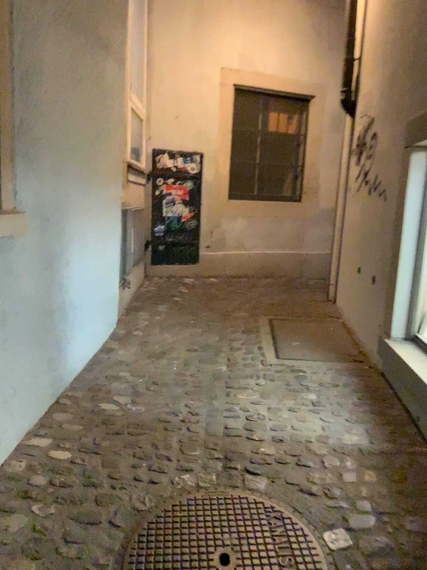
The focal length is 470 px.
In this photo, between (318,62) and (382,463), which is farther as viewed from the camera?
(318,62)

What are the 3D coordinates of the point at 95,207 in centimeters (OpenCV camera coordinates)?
(-75, -46, 301)

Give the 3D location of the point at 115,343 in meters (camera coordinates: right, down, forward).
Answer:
(-0.69, 0.46, 3.36)

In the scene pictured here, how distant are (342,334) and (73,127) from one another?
97.4 inches

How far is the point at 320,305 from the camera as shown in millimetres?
4480

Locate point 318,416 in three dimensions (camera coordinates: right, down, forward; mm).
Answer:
(563, 734, 2510)

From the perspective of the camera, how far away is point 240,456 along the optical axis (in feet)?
7.07

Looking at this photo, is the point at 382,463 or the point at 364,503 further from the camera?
the point at 382,463

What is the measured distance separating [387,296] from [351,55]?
2.05 metres

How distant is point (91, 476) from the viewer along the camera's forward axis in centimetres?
195

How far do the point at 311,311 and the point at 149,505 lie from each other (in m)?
2.78

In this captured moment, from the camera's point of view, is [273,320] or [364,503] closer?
[364,503]

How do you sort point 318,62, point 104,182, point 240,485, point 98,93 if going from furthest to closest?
point 318,62
point 104,182
point 98,93
point 240,485

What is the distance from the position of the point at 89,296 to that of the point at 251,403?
122 centimetres

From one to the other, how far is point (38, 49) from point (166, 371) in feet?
6.25

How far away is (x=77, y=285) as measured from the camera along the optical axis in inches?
110

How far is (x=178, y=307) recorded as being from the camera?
4.34 metres

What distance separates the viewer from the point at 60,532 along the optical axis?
1650 mm

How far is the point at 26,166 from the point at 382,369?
2328 millimetres

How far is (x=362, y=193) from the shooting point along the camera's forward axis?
3639 millimetres

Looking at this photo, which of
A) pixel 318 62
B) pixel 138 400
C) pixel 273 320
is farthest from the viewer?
pixel 318 62

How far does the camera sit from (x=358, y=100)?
148 inches

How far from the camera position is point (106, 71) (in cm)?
309
